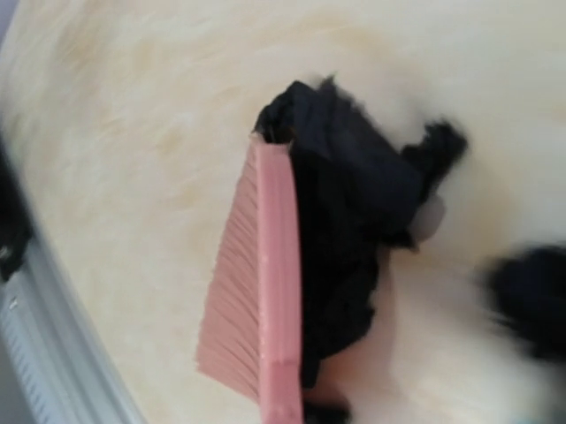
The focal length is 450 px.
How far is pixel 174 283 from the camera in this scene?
9.28 inches

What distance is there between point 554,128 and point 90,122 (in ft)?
0.944

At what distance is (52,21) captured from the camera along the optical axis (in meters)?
0.376

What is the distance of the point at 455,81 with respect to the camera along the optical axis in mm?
153

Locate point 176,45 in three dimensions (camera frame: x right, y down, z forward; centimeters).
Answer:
(-6.0, -9.8, 25.3)

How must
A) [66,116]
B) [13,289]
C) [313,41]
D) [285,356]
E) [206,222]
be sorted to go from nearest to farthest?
[285,356], [313,41], [206,222], [66,116], [13,289]

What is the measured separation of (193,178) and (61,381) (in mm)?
203

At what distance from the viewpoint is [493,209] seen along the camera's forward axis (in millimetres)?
143

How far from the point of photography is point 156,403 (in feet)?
0.787

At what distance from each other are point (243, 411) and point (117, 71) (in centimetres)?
23.1

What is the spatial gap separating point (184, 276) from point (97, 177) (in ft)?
0.367

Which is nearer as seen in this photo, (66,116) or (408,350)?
(408,350)

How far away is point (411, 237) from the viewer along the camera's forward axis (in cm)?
16.0

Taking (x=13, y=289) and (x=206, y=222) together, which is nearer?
(x=206, y=222)

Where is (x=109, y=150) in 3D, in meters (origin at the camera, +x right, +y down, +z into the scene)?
(-0.112, -0.041, 0.287)

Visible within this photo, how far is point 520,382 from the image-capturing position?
13.2cm

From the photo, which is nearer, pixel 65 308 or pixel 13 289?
pixel 65 308

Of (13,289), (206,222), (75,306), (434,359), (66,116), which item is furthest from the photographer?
(13,289)

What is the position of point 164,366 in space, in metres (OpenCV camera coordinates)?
(-0.063, 0.085, 0.237)

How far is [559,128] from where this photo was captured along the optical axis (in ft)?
0.429

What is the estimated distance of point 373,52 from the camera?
174 mm

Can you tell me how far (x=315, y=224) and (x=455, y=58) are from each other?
8.3cm

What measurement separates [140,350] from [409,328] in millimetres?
163
